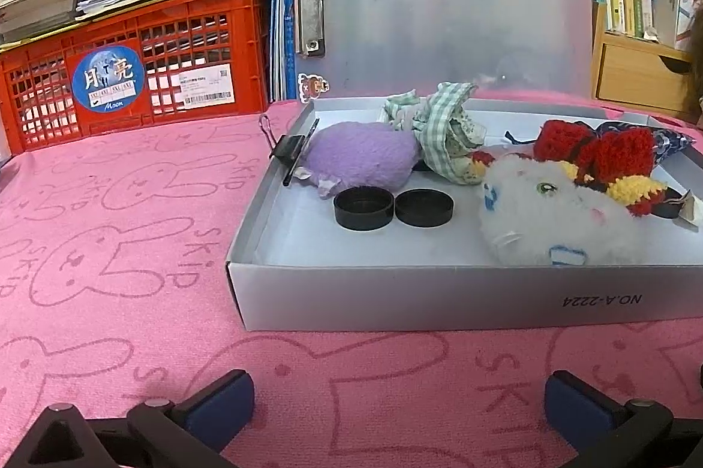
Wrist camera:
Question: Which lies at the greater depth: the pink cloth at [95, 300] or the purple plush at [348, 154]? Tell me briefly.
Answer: Looks like the purple plush.

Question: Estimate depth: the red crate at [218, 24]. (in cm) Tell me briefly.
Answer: I'd say 37.5 centimetres.

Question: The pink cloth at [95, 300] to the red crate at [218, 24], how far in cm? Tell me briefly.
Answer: Roughly 32.1 centimetres in a straight line.

